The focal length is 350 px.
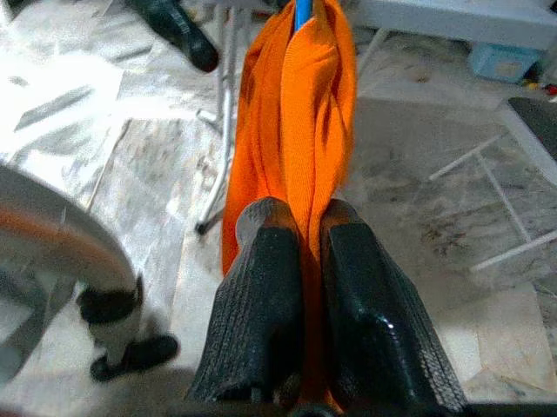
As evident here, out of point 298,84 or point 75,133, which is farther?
point 75,133

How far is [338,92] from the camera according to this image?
0.11m

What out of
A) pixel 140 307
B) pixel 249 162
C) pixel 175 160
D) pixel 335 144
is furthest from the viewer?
pixel 175 160

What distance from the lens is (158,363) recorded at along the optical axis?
2.685 feet

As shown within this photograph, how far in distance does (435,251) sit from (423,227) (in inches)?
3.68

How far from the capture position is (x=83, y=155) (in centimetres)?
123.0

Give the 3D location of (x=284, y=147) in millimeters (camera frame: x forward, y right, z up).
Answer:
(100, 2, 17)

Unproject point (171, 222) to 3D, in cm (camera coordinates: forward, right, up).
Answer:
(108.4, -32.6, -5.2)

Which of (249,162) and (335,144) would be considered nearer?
(335,144)

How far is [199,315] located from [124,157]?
65.4 centimetres

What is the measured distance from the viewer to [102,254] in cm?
48.0

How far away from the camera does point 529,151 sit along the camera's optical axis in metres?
0.91

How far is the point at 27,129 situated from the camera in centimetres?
128.1

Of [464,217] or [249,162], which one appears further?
[464,217]

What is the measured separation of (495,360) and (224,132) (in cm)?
97.5

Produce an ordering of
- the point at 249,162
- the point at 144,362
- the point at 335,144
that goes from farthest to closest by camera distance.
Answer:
1. the point at 144,362
2. the point at 249,162
3. the point at 335,144

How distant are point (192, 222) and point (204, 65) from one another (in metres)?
0.93

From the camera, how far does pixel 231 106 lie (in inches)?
41.18

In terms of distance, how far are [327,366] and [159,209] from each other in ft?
3.65

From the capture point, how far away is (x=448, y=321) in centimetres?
97.0

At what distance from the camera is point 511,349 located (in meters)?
0.94

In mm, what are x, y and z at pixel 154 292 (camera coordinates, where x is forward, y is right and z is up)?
(940, -327, -231)

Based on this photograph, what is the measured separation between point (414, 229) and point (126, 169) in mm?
987
